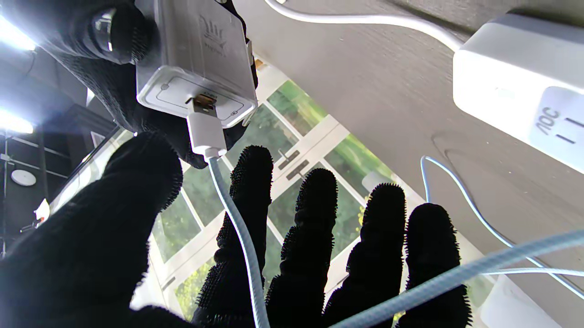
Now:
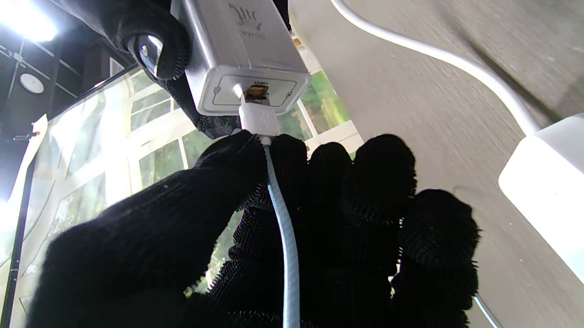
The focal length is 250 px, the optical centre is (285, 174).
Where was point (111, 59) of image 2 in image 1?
[92, 133]
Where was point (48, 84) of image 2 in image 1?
[39, 174]
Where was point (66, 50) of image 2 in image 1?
[48, 137]
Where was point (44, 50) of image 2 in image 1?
[28, 143]
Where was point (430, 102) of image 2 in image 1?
[385, 65]
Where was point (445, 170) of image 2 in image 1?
[420, 120]
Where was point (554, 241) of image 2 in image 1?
[511, 130]
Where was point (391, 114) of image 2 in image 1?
[359, 91]
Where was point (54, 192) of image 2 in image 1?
hidden
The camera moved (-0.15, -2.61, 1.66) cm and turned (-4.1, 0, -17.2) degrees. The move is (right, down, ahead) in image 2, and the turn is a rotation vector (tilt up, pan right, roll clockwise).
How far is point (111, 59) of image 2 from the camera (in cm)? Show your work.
In image 1: (92, 133)
Lens distortion: small
Corrected for the turn = (92, 133) rotated by (4.1, 0, 17.2) degrees = (112, 58)
Disparity in x = 112 − 111 = 1 px, too small to triangulate
Depth ≈ 326.0 cm
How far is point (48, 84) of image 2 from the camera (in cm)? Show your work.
In image 1: (39, 174)
Lens distortion: small
Corrected for the turn = (39, 174) rotated by (4.1, 0, 17.2) degrees = (50, 83)
Disparity in x = 50 − 48 = 2 px, too small to triangulate
Depth ≈ 264.2 cm
